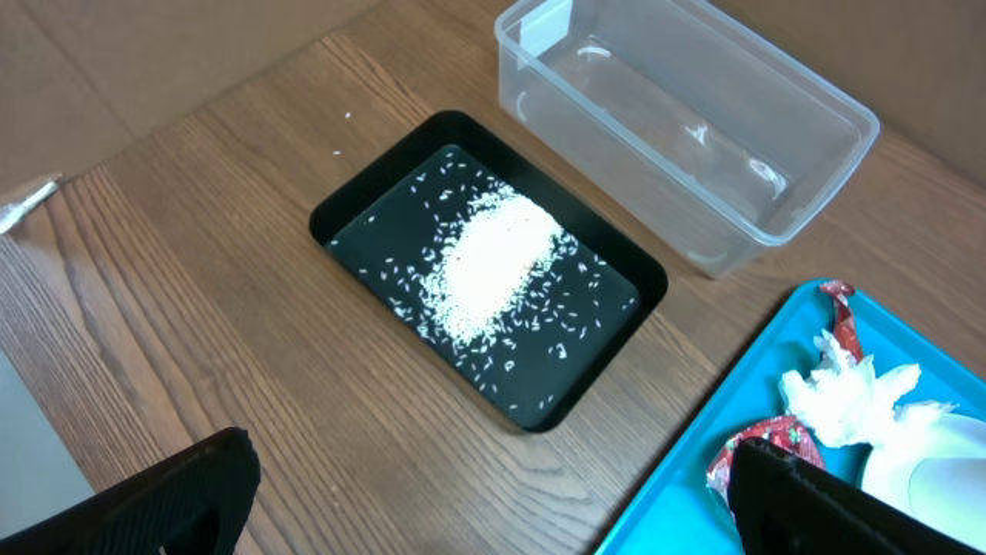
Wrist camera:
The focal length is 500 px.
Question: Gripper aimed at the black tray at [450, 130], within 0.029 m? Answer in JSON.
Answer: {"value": false}

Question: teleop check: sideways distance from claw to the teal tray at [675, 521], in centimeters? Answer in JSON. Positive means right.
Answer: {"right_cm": 14}

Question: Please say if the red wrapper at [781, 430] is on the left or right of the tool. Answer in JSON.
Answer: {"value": "right"}

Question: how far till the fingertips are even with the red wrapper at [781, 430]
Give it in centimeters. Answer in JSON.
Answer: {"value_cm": 23}

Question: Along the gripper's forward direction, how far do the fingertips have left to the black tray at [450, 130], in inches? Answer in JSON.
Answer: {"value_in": 17}

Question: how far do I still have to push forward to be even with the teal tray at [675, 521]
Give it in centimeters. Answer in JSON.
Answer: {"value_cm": 19}

